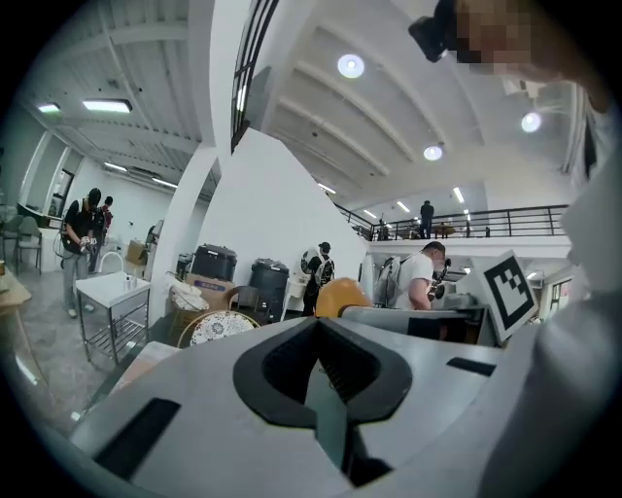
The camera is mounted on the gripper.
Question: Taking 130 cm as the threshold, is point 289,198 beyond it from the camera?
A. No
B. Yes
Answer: B.

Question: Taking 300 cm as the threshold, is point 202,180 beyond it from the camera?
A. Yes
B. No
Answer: B.

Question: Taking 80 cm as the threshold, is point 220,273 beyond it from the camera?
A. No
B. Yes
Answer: B.

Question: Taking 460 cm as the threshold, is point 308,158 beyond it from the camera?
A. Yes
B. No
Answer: A.

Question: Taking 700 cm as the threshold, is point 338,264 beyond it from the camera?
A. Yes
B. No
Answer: B.

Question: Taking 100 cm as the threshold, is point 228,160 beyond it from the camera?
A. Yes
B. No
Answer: A.

